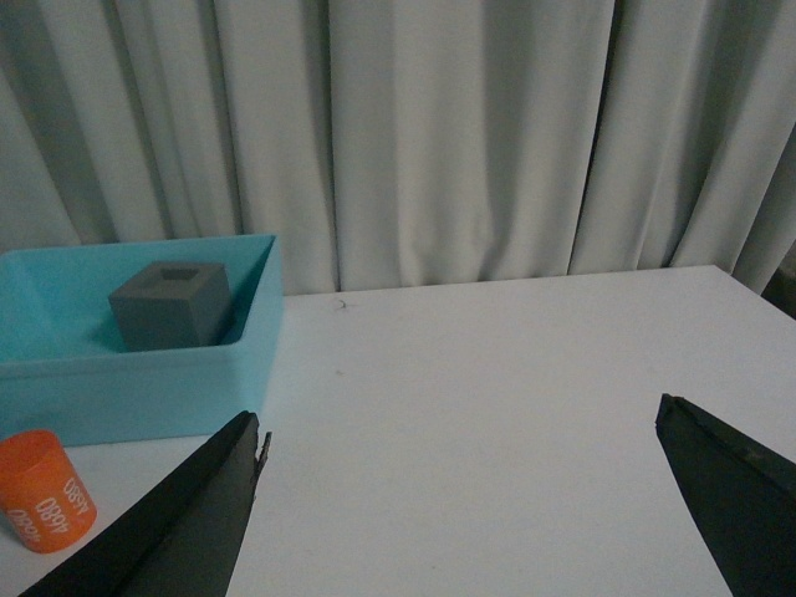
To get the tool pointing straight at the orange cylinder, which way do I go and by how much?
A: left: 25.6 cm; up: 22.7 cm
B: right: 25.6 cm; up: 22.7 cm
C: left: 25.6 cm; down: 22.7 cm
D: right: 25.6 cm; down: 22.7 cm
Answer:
C
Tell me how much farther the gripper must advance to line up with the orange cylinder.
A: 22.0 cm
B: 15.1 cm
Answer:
B
